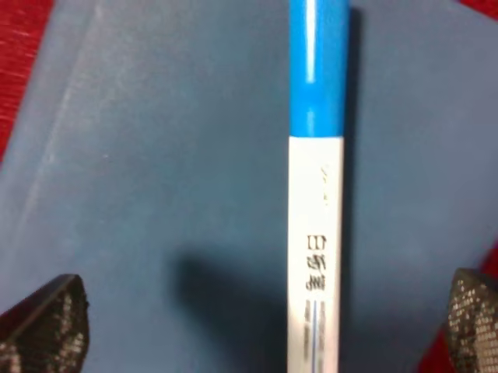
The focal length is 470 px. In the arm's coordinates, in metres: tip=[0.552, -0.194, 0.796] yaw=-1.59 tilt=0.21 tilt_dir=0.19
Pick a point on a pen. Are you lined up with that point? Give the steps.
Pen: at (319, 21)
Where the gripper would land: (265, 261)
Gap right in the picture ≈ 0.014 m
Gap up in the picture ≈ 0.072 m
Picture right, in the arm's axes = (cos(yaw), sin(yaw)) = (cos(-1.59), sin(-1.59)) = (-0.019, -1.000)
Picture up, in the arm's axes = (-sin(yaw), cos(yaw)) = (1.000, -0.019)
Move = gap right * picture right + gap up * picture up = 0.014 * (-0.019, -1.000) + 0.072 * (1.000, -0.019) = (0.072, -0.015) m
Target = tip + move = (0.552, -0.194) + (0.072, -0.015) = (0.624, -0.209) m
Length of the move = sqrt(0.072^2 + (-0.015)^2) = 0.074 m
Lined up (within 0.02 m)? 0.074 >= 0.02, so no
